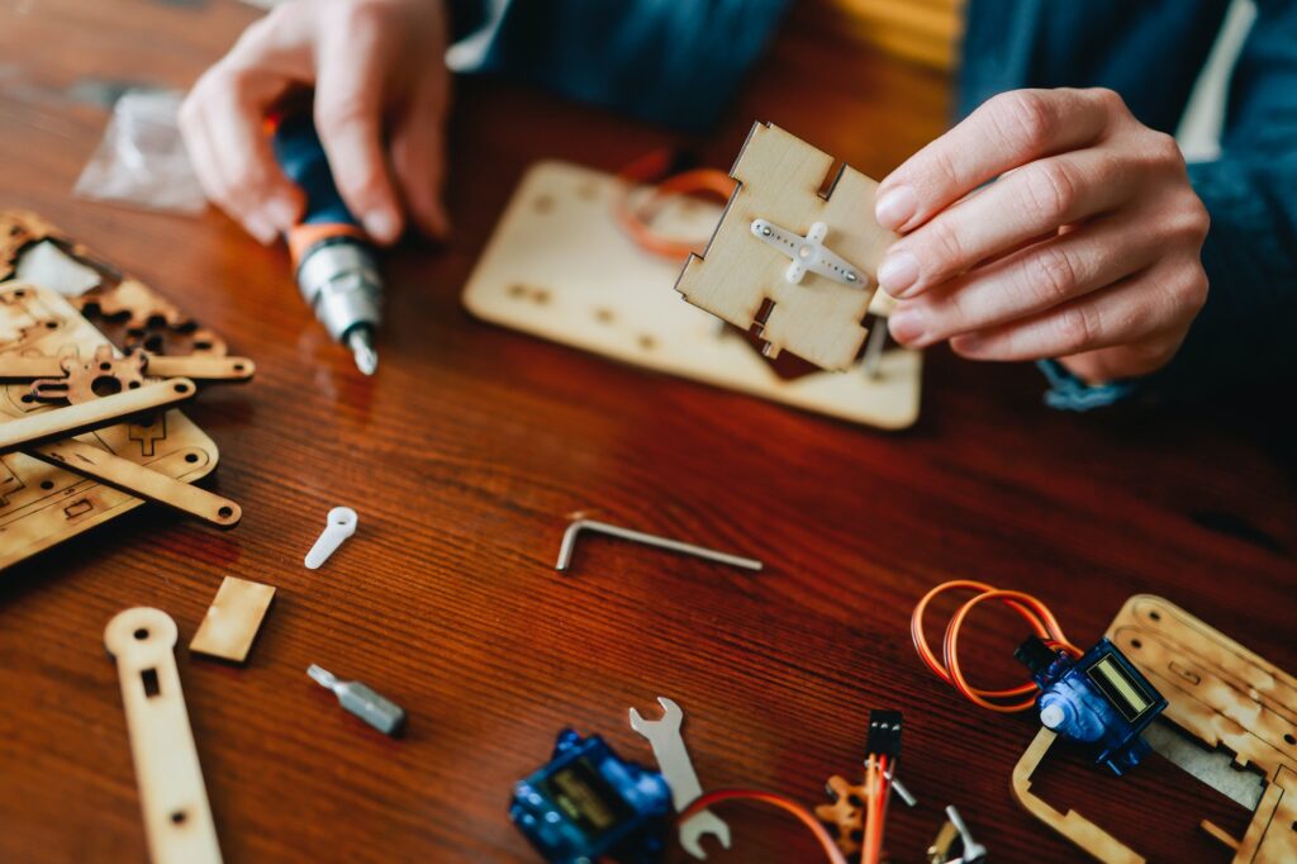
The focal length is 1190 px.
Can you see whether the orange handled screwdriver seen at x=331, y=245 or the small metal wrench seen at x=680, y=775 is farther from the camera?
orange handled screwdriver
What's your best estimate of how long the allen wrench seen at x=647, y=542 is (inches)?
2.2
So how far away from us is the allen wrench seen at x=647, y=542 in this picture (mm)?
327
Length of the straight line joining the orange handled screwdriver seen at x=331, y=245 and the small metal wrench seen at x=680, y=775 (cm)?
18.7
